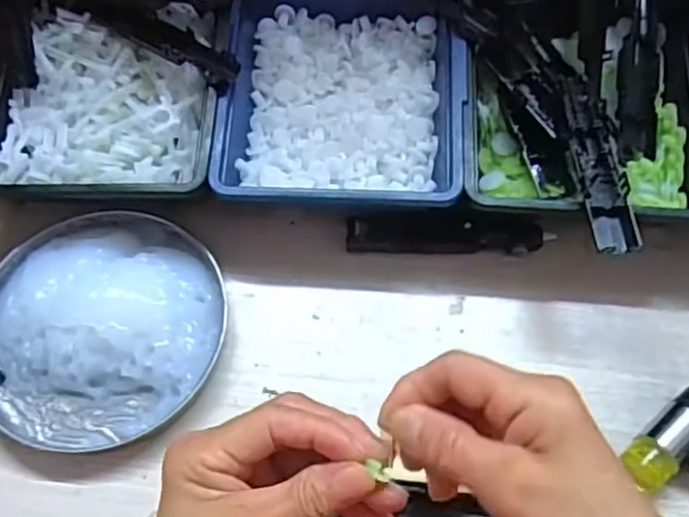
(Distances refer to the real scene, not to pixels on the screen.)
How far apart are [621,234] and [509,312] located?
0.274 ft

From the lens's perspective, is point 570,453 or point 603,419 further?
point 603,419

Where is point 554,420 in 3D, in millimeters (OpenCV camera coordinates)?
(72, 56, 229)

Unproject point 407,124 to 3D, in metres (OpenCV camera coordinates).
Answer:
(0.039, -0.083, 0.407)

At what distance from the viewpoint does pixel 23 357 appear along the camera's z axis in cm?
37.6

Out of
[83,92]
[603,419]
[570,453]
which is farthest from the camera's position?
[83,92]

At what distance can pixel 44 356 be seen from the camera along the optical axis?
374mm

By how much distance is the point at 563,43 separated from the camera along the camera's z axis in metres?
0.426

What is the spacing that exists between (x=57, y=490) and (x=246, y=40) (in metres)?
0.293

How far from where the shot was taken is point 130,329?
0.367 metres

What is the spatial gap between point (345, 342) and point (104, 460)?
0.149 metres

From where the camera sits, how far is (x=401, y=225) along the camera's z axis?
0.407 metres

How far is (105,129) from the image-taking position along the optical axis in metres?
0.415

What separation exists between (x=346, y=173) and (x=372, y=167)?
16 millimetres

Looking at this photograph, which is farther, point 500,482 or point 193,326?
point 193,326

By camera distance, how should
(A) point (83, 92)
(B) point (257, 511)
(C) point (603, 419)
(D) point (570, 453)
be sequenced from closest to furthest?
1. (D) point (570, 453)
2. (B) point (257, 511)
3. (C) point (603, 419)
4. (A) point (83, 92)

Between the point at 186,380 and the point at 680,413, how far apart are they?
0.268 metres

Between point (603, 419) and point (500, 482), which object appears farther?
point (603, 419)

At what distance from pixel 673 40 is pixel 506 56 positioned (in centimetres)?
10.5

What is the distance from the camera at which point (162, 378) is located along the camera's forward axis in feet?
1.219

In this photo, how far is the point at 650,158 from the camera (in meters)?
0.400

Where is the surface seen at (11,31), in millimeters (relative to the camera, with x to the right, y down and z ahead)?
(-206, -140, 400)

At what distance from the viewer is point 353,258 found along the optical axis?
41.6 centimetres
